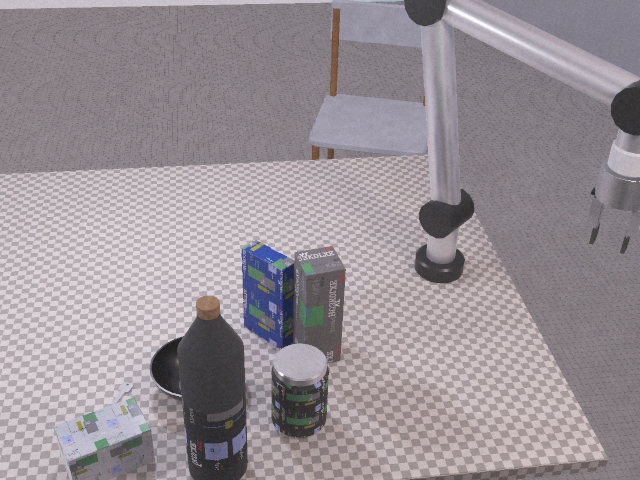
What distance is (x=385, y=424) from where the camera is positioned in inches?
50.57

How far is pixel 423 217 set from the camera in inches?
60.33

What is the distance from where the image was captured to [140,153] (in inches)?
149.73

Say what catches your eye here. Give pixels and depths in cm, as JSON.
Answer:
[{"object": "jar", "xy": [299, 390], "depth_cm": 119.2}]

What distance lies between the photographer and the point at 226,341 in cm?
104.8

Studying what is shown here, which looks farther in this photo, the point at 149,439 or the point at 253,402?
the point at 253,402

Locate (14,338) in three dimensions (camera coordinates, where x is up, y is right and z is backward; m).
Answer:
(-0.172, -0.534, -1.421)

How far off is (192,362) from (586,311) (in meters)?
2.22

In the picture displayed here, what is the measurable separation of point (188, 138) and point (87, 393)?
2732mm

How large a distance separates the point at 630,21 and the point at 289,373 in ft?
12.17

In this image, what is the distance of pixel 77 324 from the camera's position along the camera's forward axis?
4.775 ft

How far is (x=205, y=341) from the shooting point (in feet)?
3.40

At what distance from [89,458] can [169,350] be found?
0.853ft

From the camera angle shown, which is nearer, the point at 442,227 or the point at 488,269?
the point at 442,227

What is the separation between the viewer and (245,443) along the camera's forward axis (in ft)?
3.84

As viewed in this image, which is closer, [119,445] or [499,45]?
[119,445]

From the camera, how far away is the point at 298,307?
1349 mm

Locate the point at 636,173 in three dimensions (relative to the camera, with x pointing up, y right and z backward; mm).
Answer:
(100, 478, -1226)
